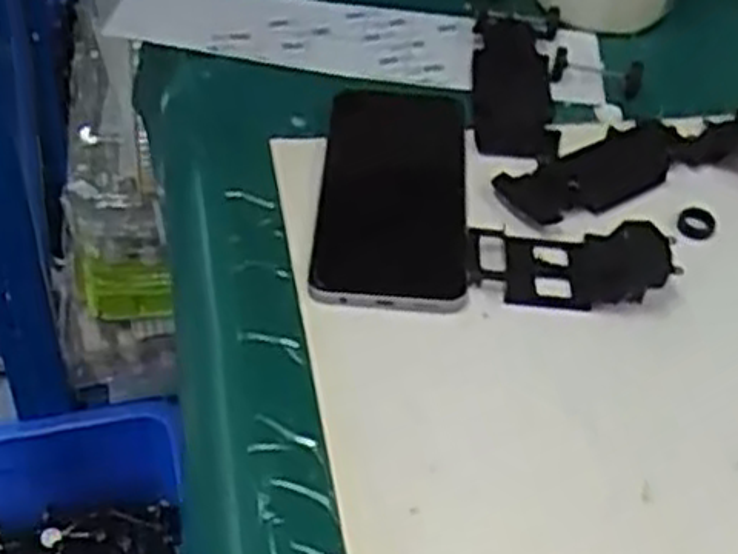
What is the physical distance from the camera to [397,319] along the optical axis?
47.6 centimetres

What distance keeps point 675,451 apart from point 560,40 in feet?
0.996

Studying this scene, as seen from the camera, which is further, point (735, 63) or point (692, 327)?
point (735, 63)

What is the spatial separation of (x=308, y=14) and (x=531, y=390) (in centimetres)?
32.0

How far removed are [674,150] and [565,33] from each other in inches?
4.93

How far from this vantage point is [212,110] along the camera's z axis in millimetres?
593

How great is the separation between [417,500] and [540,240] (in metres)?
0.164

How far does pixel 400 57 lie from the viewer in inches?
25.16

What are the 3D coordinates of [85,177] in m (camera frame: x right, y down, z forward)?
(-0.229, -0.080, 0.850)

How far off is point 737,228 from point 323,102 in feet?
0.771

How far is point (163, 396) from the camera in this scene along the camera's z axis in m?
1.018

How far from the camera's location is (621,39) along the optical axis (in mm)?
664

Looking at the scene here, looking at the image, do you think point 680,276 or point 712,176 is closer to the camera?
point 680,276

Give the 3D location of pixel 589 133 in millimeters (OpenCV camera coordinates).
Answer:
(125, -81, 582)

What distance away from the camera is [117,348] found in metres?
0.979

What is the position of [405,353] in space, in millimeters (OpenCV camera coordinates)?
(16, 34, 462)

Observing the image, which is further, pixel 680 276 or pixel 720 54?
pixel 720 54

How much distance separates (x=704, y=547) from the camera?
0.400 meters

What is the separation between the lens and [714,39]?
662mm

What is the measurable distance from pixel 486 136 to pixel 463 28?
111mm

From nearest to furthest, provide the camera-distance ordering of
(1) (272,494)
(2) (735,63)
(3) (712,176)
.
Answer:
(1) (272,494) → (3) (712,176) → (2) (735,63)

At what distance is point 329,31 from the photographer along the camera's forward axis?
64.9cm

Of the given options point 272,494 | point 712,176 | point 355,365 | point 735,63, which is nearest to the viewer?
point 272,494
